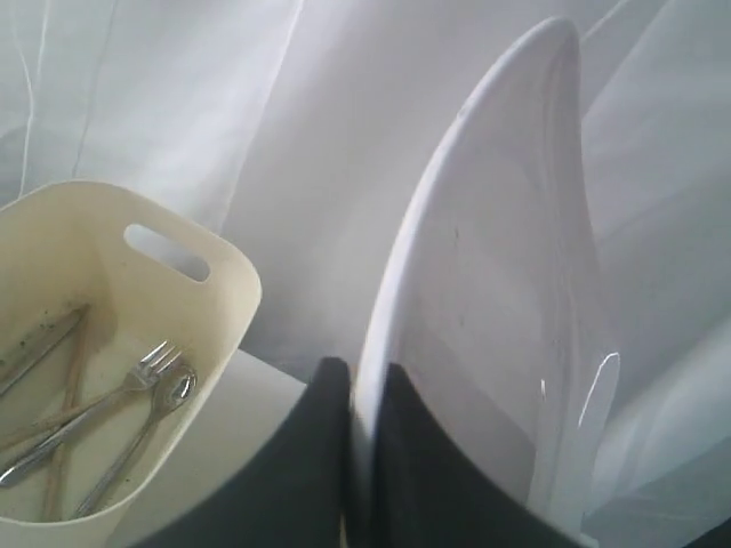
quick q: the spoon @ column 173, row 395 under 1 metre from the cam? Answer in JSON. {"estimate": true}
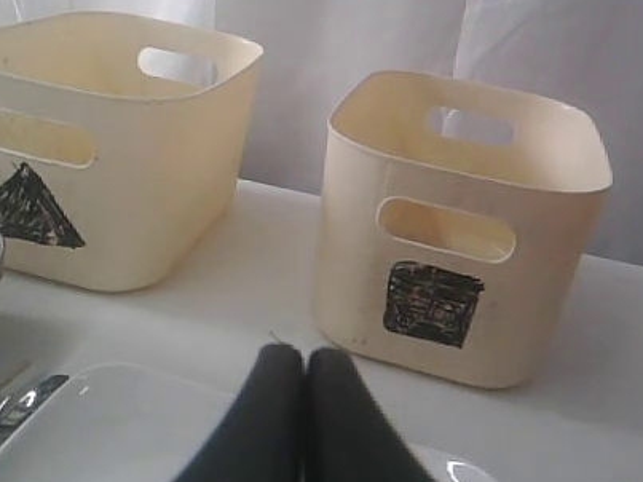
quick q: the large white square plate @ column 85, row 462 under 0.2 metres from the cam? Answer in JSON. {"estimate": false}
